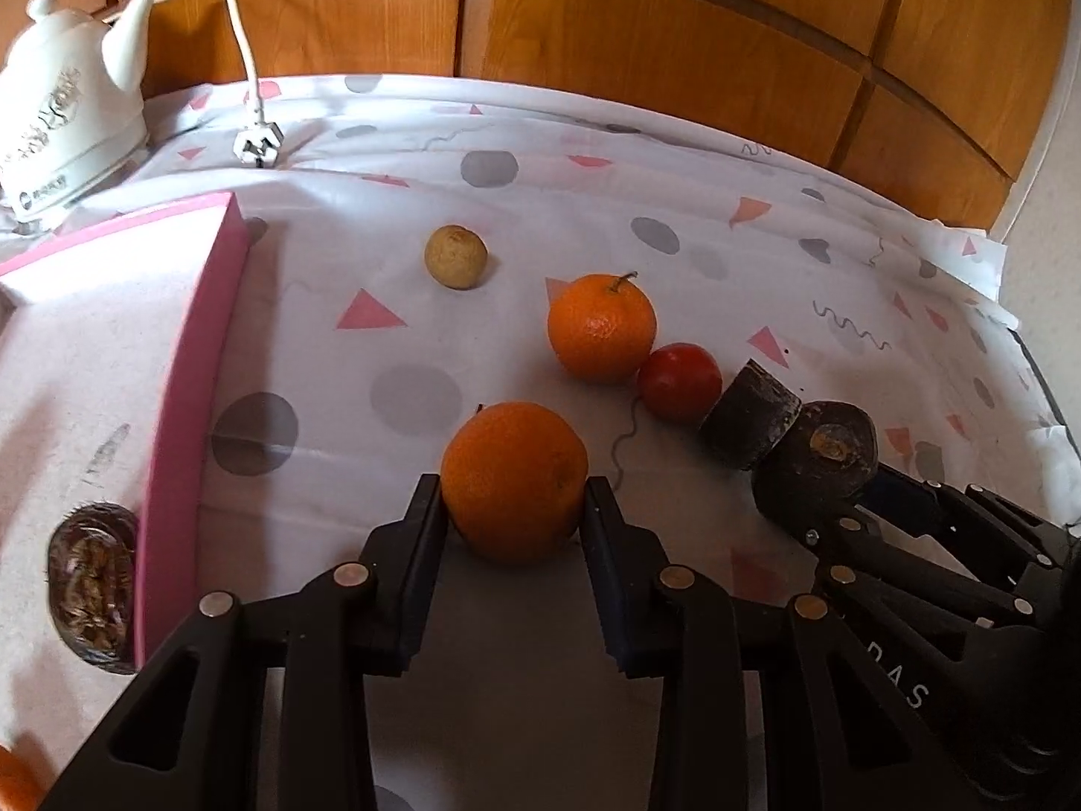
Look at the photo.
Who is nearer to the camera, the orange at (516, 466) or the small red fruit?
orange
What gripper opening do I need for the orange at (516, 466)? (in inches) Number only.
1.4
